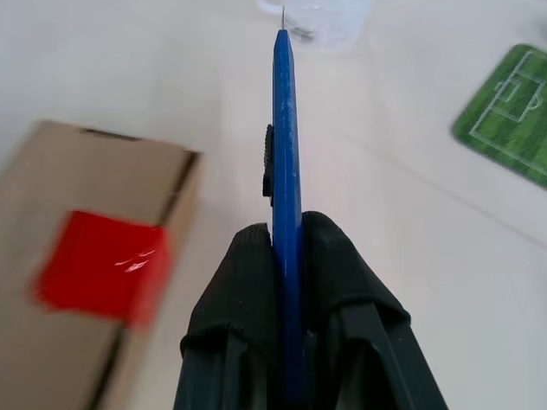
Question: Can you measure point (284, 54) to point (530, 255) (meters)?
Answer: 0.260

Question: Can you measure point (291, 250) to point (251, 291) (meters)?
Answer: 0.015

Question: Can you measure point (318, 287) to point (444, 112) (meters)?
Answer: 0.309

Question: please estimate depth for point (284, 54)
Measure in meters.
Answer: 0.111

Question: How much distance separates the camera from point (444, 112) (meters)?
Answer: 0.316

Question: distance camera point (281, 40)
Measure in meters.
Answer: 0.114

